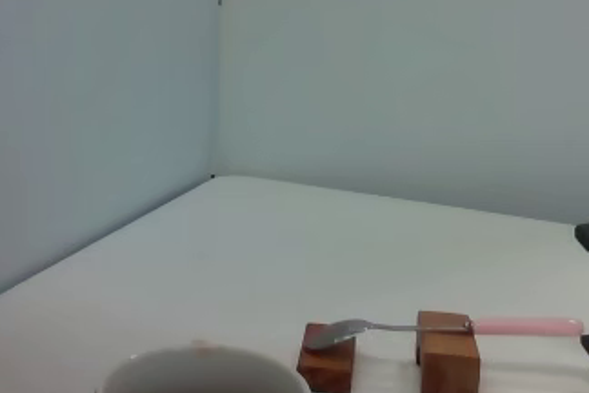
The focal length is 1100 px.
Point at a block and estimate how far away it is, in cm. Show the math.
Position in the image: (326, 370)
Opposite edges: (300, 356), (354, 362)
Size in pixels = sqrt((354 - 300)**2 + (362 - 356)**2) = 54 px
Physical size ~ 2.9 cm
Distance = focal length * physical size / size in pixels = 1100 * 2.9 / 54 = 59.1 cm
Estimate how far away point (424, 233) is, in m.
0.895
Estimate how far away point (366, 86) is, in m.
1.013
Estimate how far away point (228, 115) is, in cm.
105.8
